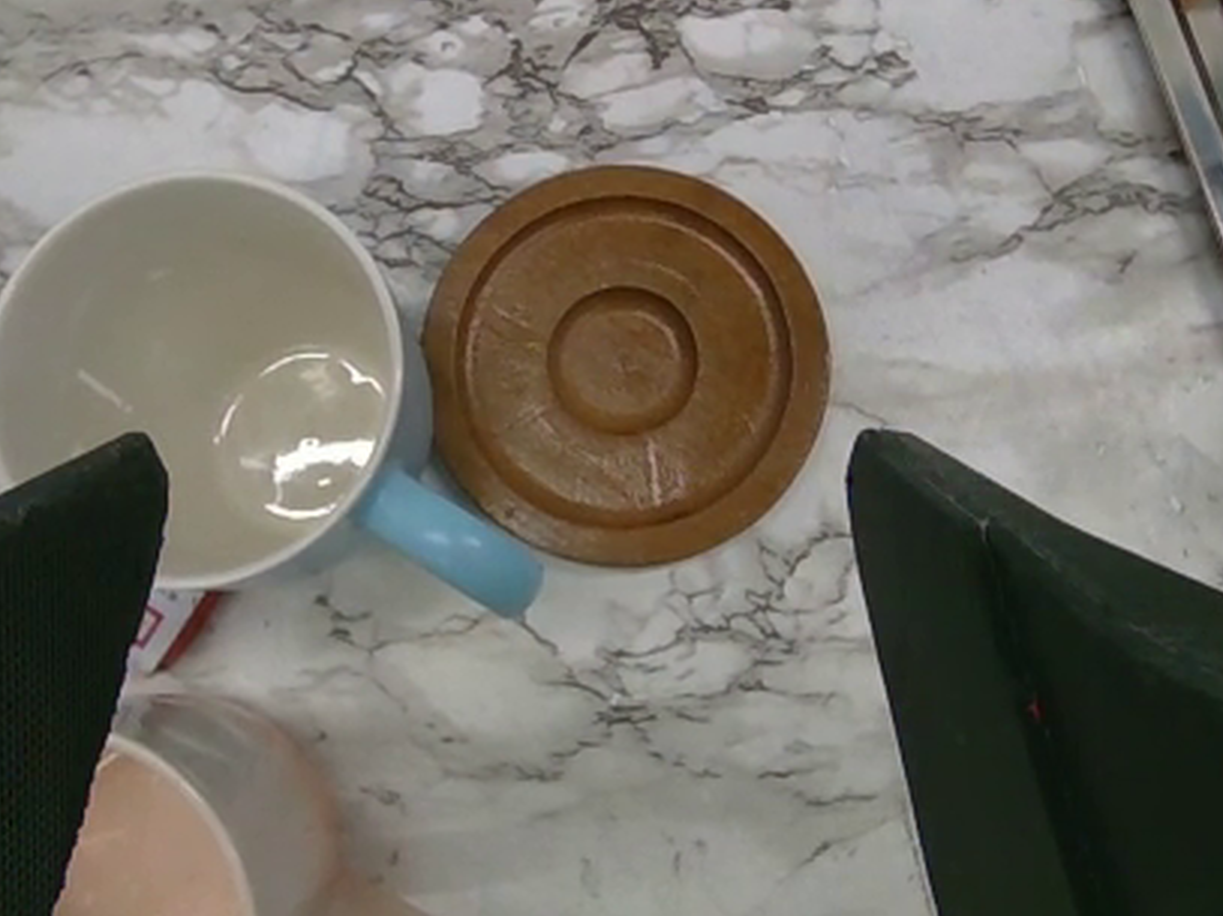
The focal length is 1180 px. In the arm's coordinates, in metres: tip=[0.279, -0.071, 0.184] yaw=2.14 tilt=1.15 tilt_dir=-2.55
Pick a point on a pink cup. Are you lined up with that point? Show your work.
Pink cup: at (178, 902)
Going straight down, the gripper lands at: (565, 554)
Offset right in the image ~ -0.099 m
Offset up in the image ~ -0.085 m
Image right, in the arm's axes = (cos(yaw), sin(yaw)) = (cos(2.14), sin(2.14)) = (-0.539, 0.842)
Image up, in the arm's axes = (-sin(yaw), cos(yaw)) = (-0.842, -0.539)
Move = offset right * image right + offset up * image up = -0.099 * (-0.539, 0.842) + (-0.085) * (-0.842, -0.539) = (0.125, -0.038) m
Target = tip + move = (0.279, -0.071) + (0.125, -0.038) = (0.404, -0.109) m
Length of the move = sqrt(0.125**2 + (-0.038)**2) = 0.131 m
Lined up (within 0.02 m)? 0.131 >= 0.02, so no
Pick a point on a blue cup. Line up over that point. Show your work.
Blue cup: at (208, 373)
Going straight down, the gripper lands at: (565, 554)
Offset right in the image ~ -0.092 m
Offset up in the image ~ 0.046 m
Image right, in the arm's axes = (cos(yaw), sin(yaw)) = (cos(2.14), sin(2.14)) = (-0.539, 0.842)
Image up, in the arm's axes = (-sin(yaw), cos(yaw)) = (-0.842, -0.539)
Move = offset right * image right + offset up * image up = -0.092 * (-0.539, 0.842) + 0.046 * (-0.842, -0.539) = (0.011, -0.102) m
Target = tip + move = (0.279, -0.071) + (0.011, -0.102) = (0.290, -0.173) m
Length of the move = sqrt(0.011**2 + (-0.102)**2) = 0.103 m
Lined up before the move (within 0.02 m)? 0.103 >= 0.02, so no
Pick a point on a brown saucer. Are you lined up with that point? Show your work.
Brown saucer: at (626, 364)
Going straight down, the gripper lands at: (565, 554)
Offset right in the image ~ 0.017 m
Offset up in the image ~ 0.051 m
Image right, in the arm's axes = (cos(yaw), sin(yaw)) = (cos(2.14), sin(2.14)) = (-0.539, 0.842)
Image up, in the arm's axes = (-sin(yaw), cos(yaw)) = (-0.842, -0.539)
Move = offset right * image right + offset up * image up = 0.017 * (-0.539, 0.842) + 0.051 * (-0.842, -0.539) = (-0.052, -0.013) m
Target = tip + move = (0.279, -0.071) + (-0.052, -0.013) = (0.227, -0.084) m
Length of the move = sqrt((-0.052)**2 + (-0.013)**2) = 0.054 m
Lined up (within 0.02 m)? 0.054 >= 0.02, so no
